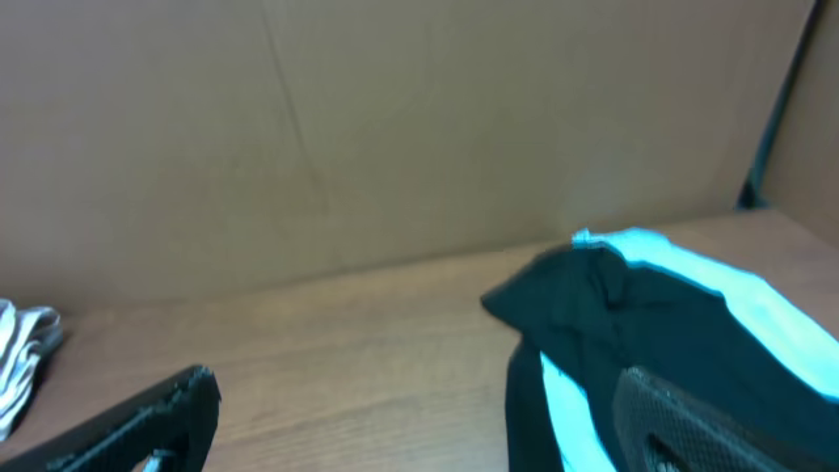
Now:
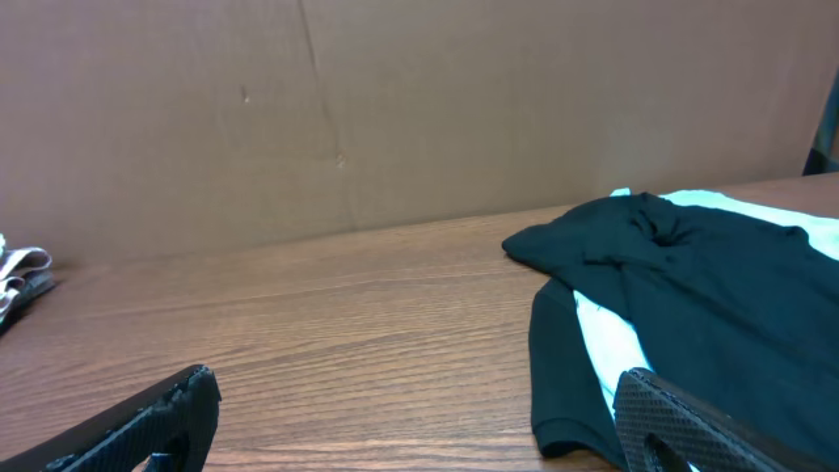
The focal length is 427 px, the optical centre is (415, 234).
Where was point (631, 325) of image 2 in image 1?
[585, 395]
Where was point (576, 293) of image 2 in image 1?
[542, 354]
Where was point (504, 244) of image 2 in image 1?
[482, 300]
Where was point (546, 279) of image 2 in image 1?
[518, 337]
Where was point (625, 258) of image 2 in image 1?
[583, 327]
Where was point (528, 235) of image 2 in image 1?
[503, 292]
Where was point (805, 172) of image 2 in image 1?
[736, 206]
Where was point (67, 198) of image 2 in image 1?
[66, 258]
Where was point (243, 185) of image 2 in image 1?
[238, 241]
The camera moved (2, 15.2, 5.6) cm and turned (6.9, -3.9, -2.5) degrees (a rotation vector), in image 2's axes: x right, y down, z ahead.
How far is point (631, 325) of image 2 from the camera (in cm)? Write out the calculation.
In image 1: (585, 395)
Lens distortion: small
Without the rotation = (585, 395) rotated by (-6.9, 3.9, 2.5) degrees = (622, 472)
Shift in y = 472 - 325 = 147 px
Pixels from centre = 472 - 234 = 238 px
Depth = (focal length · move down - pixels from centre · move ahead) / shift = (427 · 15.2 - 238 · 5.6) / 147 = (6490.4 - 1332.8) / 147 = 5157.6 / 147 = 35.1 cm
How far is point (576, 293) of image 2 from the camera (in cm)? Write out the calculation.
In image 1: (542, 354)
Lens distortion: small
Without the rotation = (542, 354) rotated by (-6.9, 3.9, 2.5) degrees = (574, 422)
Shift in y = 422 - 293 = 129 px
Pixels from centre = 422 - 234 = 188 px
Depth = (focal length · move down - pixels from centre · move ahead) / shift = (427 · 15.2 - 188 · 5.6) / 129 = (6490.4 - 1052.8) / 129 = 5437.6 / 129 = 42.2 cm
